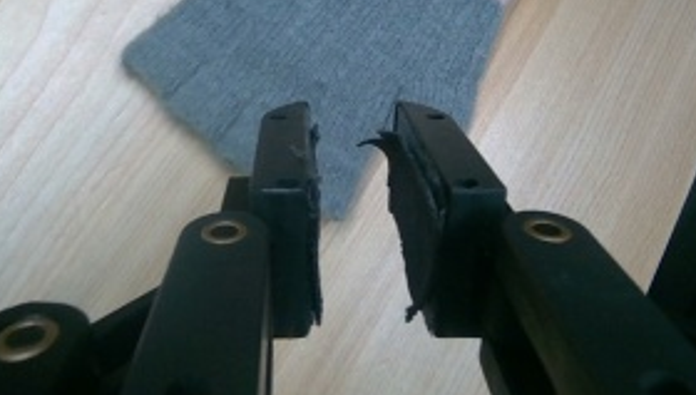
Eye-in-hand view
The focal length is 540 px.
[request] What's the camera's distance to the point at (413, 55), in metres?
[reply] around 0.193 m
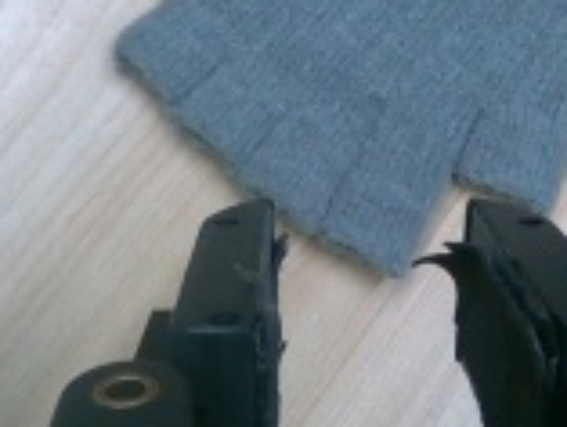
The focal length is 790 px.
[request] What's the camera's distance to the point at (539, 287), in metres?
[reply] around 0.085 m
